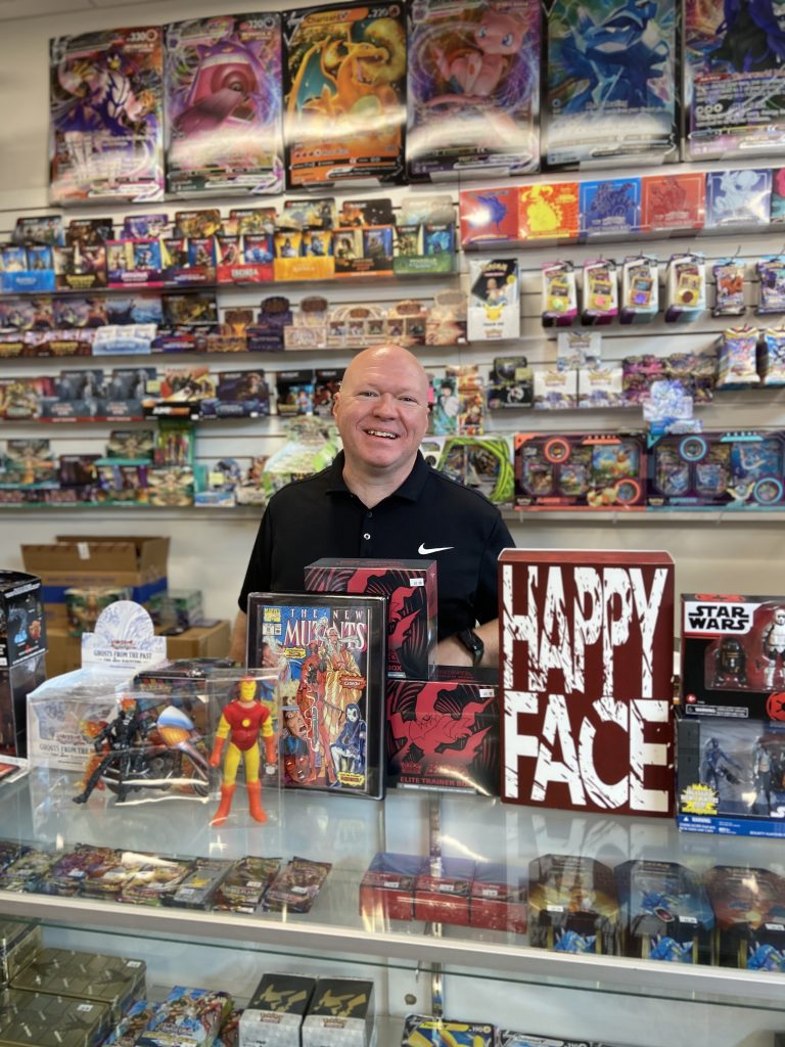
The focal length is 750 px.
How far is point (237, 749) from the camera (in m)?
1.179
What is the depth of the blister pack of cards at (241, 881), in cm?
104.6
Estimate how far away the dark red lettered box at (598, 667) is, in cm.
110.0
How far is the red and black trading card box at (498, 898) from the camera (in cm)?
100.3
